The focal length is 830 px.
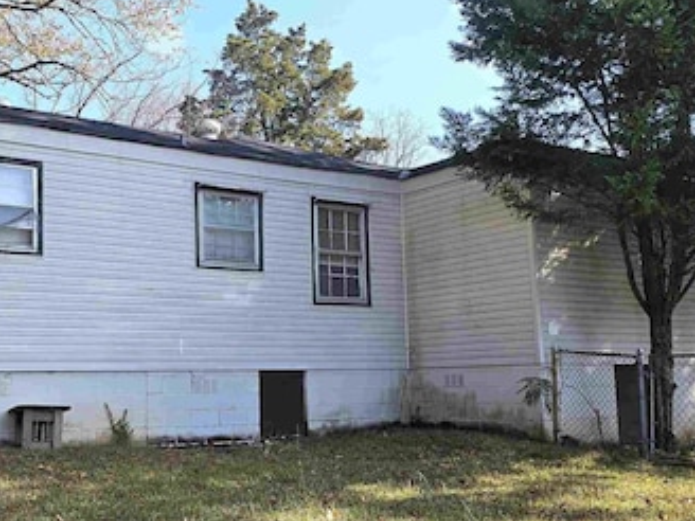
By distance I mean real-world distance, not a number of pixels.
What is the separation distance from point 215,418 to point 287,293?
1950 mm

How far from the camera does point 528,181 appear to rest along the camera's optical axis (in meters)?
10.4

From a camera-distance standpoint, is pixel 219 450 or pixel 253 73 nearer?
pixel 219 450

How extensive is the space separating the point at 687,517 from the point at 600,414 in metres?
5.34

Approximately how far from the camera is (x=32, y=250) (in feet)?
29.8

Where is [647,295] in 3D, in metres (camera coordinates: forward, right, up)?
(10.70, 3.69, -0.45)

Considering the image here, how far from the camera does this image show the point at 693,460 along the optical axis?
29.2 feet

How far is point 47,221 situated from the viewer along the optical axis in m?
9.23

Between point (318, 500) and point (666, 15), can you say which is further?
point (666, 15)

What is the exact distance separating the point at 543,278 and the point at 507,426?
1.96 m

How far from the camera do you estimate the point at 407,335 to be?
1223cm

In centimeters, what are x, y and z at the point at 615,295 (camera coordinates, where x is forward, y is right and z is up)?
(1185, 366, -50)

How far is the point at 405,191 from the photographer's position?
1250cm

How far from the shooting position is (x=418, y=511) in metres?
5.84

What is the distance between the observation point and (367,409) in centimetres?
1166

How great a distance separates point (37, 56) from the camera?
21.3m

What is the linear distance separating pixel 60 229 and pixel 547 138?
19.0 ft

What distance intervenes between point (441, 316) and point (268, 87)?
20978mm

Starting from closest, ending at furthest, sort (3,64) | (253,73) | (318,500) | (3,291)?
(318,500) < (3,291) < (3,64) < (253,73)

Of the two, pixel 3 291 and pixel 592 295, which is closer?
pixel 3 291

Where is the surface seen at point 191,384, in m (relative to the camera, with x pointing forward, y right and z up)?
(10.18, -1.96, -1.56)

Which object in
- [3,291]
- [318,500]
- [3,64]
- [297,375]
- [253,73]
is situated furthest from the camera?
[253,73]

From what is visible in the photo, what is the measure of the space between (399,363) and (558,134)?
12.9 feet
